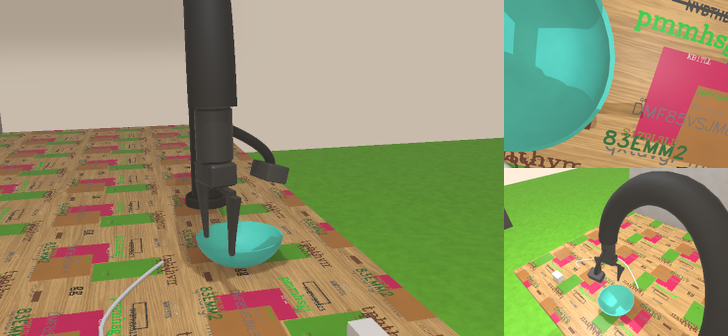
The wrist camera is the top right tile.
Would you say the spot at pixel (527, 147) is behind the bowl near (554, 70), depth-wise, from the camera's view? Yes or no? No
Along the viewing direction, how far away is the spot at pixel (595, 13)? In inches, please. Estimated at 3.9 inches.
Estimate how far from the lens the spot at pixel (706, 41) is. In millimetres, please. Its depth is about 136 millimetres.
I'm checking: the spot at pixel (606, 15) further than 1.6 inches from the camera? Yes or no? Yes
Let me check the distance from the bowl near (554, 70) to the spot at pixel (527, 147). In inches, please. That's roughly 2.4 inches.
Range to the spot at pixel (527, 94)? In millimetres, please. Close to 138 millimetres.
